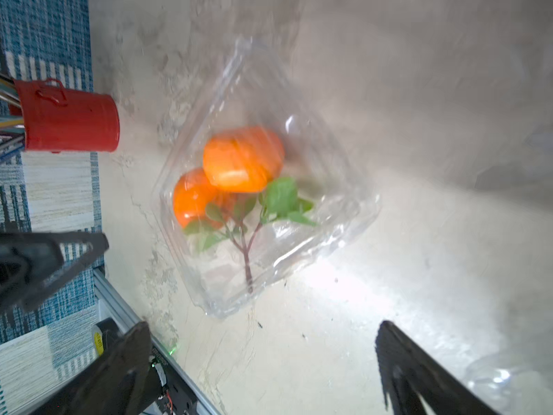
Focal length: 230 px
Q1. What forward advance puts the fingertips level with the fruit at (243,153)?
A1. ~114 mm.

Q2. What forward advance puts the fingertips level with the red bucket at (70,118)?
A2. ~295 mm.

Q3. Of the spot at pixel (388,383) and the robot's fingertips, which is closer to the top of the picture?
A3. The robot's fingertips.

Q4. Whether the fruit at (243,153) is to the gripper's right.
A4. No.

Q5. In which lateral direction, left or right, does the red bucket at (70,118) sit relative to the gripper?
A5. Left.

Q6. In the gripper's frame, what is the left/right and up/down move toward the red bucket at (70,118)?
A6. 289 mm to the left, then 42 mm up.

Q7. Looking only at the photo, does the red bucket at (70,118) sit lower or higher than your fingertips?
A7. Higher.

